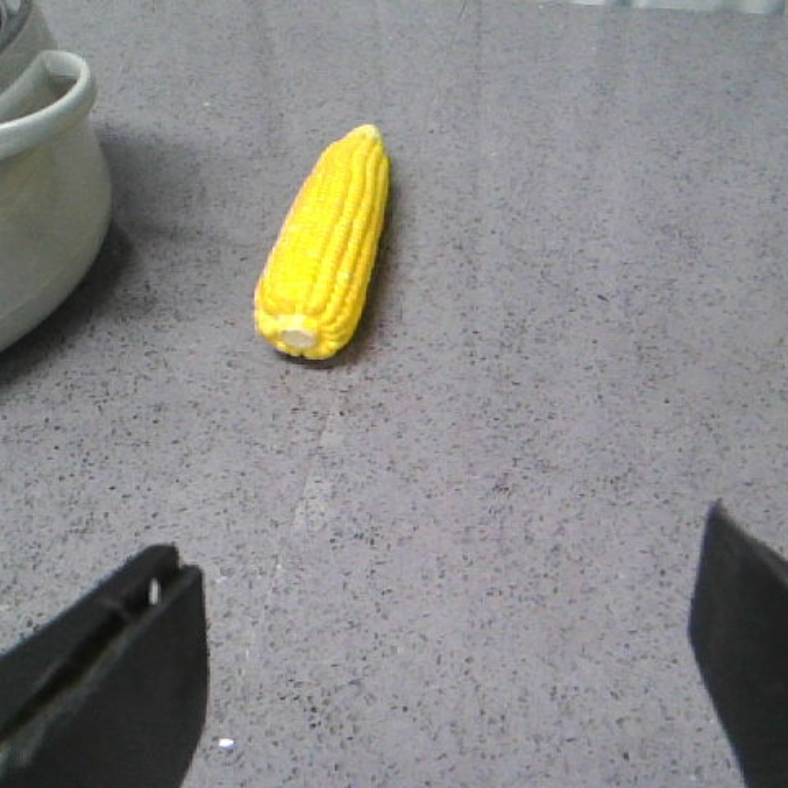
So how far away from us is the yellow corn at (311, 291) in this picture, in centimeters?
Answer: 36.8cm
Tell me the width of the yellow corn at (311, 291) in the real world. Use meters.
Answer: 0.047m
